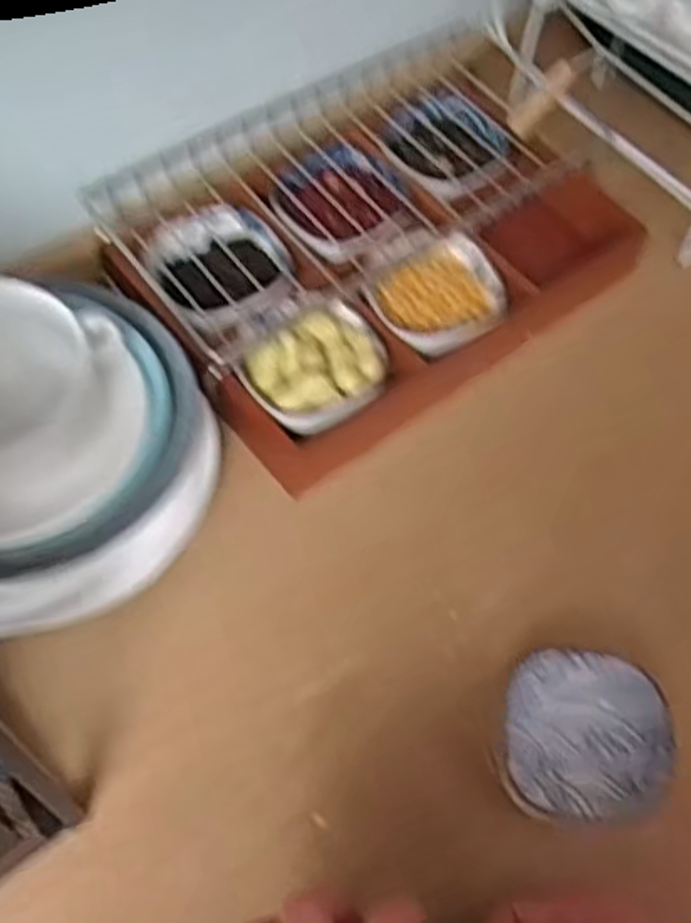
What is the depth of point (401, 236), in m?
0.632
